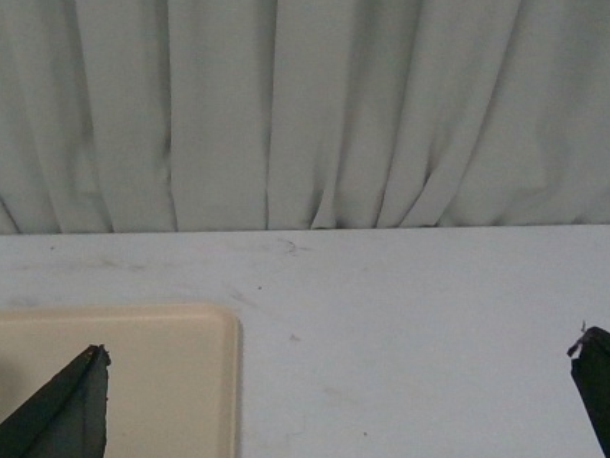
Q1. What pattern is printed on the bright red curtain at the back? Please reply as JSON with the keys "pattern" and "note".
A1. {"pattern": null, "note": "The curtain isn't bright red; it is a plain pale grey with no printed pattern."}

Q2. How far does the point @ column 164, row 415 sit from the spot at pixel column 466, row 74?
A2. 390 millimetres.

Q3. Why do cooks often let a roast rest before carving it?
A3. Resting helps the meat hold on to its juices, so less runs out when it's cut.

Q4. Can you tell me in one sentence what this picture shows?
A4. A mostly bare white tabletop with a beige, round-cornered tray at the lower left, a pale grey curtain behind it, and two dark gripper fingers poking in at the bottom corners.

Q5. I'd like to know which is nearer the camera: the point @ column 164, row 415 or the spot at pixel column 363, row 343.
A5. The point @ column 164, row 415.

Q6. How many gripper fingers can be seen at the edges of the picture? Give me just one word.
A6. Two

